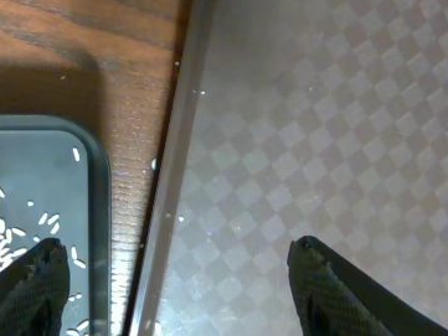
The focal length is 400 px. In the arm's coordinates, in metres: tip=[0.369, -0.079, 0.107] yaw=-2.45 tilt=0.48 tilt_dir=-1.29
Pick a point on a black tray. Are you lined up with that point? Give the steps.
Black tray: pixel (57, 181)
Going straight down, the gripper lands at: (128, 176)
Error right in the image ≈ -0.035 m
Error up in the image ≈ -0.002 m
Image right, in the arm's axes = (cos(yaw), sin(yaw)) = (cos(-2.45), sin(-2.45)) = (-0.770, -0.638)
Image up, in the arm's axes = (-sin(yaw), cos(yaw)) = (0.638, -0.770)
Move = error right × image right + error up × image up = -0.035 × (-0.770, -0.638) + (-0.002) × (0.638, -0.770) = (0.026, 0.024) m
Target = tip + move = (0.369, -0.079) + (0.026, 0.024) = (0.395, -0.055) m
Length of the move = √(0.026² + 0.024²) = 0.035 m
Lined up (within 0.02 m)? 0.035 ≥ 0.02, so no
